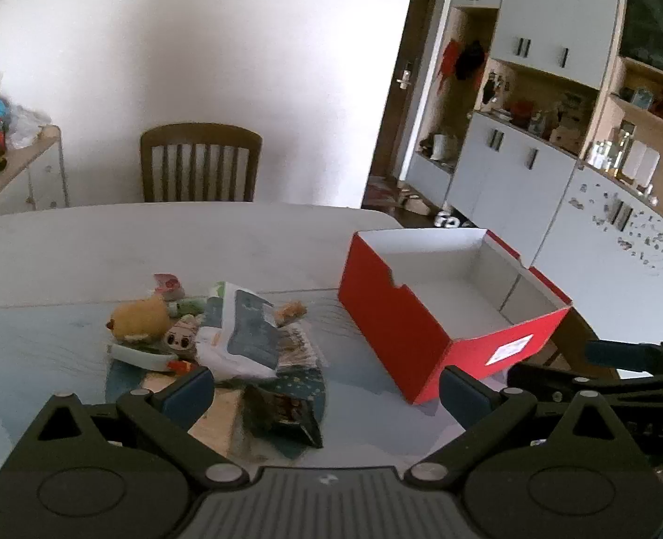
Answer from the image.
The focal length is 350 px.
Please report the distance between the lens and the spot at pixel (457, 14). Use metres. Reply in plain English. The depth of the spot at pixel (457, 14) is 2.13 m.
Please report the distance between the lens and the spot at pixel (506, 344). Use metres. Reply in plain English. The depth of the spot at pixel (506, 344) is 0.38 m.
Please report the distance between the lens and the spot at pixel (420, 164). Use metres. Reply in plain English. The depth of the spot at pixel (420, 164) is 2.66 m.
Please report the distance between the lens and the spot at pixel (182, 302). Use metres. Reply in plain English. The depth of the spot at pixel (182, 302) is 0.42 m.
